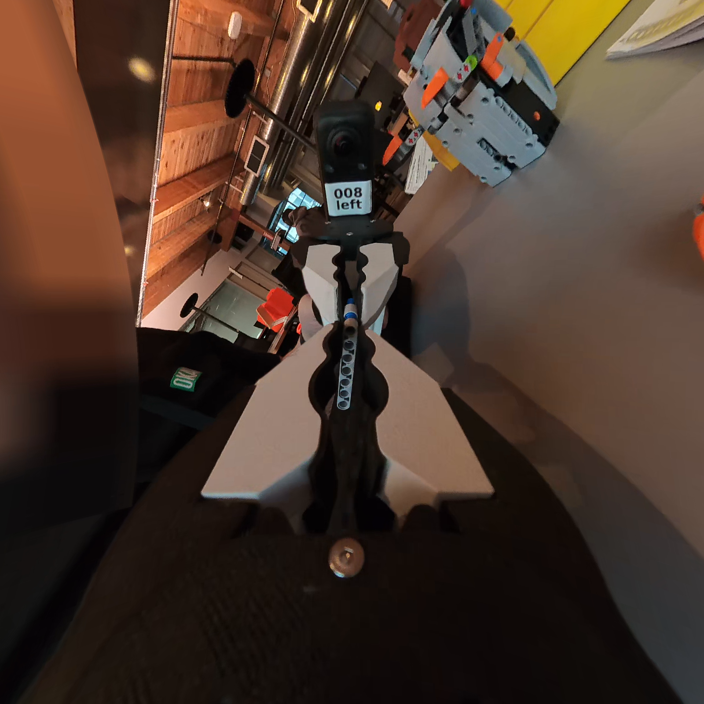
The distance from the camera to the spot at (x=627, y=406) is 9.8 cm.
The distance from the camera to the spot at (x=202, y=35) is 386.9 cm.
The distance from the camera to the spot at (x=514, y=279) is 18.3 cm.
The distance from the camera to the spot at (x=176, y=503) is 6.2 cm.
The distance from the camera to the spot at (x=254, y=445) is 7.5 cm.
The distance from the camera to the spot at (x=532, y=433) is 12.2 cm.
